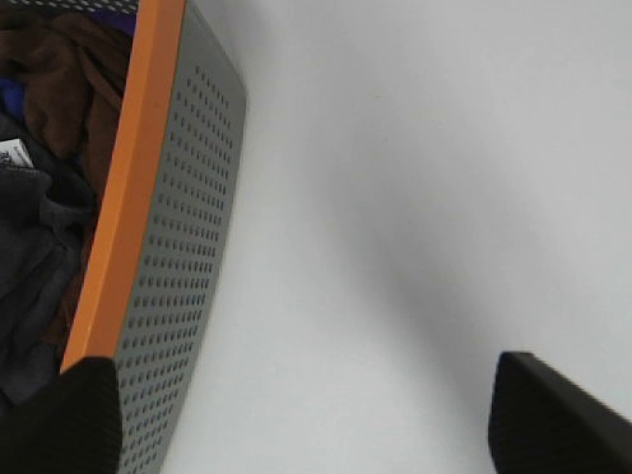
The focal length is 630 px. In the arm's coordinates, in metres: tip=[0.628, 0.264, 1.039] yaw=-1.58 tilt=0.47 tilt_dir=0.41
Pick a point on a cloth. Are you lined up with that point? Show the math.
Cloth: at (69, 59)
Where the gripper would land: (387, 313)
Gap right in the image: about -0.192 m
Gap up in the image: about 0.156 m
Image right, in the arm's axes = (cos(yaw), sin(yaw)) = (cos(-1.58), sin(-1.58)) = (-0.009, -1.000)
Image up, in the arm's axes = (-sin(yaw), cos(yaw)) = (1.000, -0.009)
Move = gap right * image right + gap up * image up = -0.192 * (-0.009, -1.000) + 0.156 * (1.000, -0.009) = (0.158, 0.191) m
New position = tip + move = (0.628, 0.264) + (0.158, 0.191) = (0.786, 0.455) m
Length of the move = sqrt(0.158^2 + 0.191^2) = 0.248 m
Lined up (within 0.02 m)? 0.248 >= 0.02, so no
